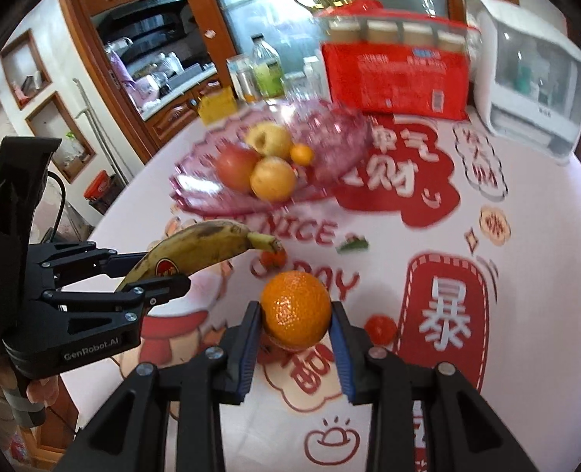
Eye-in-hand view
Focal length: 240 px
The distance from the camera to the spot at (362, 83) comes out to 14.2 in.
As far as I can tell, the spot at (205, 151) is 13.7 in from the camera.
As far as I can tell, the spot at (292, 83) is 19.6 in from the camera.
